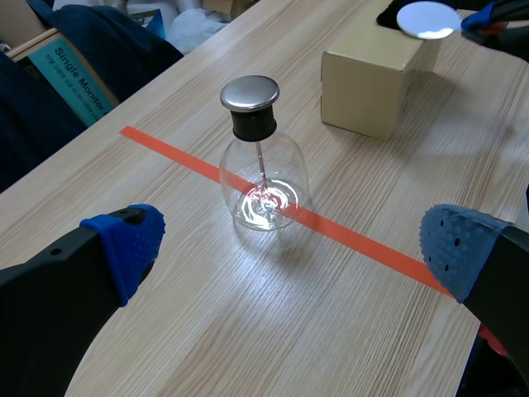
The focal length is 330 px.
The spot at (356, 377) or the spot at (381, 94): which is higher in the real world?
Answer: The spot at (381, 94)
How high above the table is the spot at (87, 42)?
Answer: About 8.1 cm
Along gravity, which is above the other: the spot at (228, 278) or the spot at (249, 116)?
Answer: The spot at (249, 116)
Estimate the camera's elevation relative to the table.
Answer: About 30.8 cm
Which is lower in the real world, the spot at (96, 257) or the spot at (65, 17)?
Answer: The spot at (65, 17)
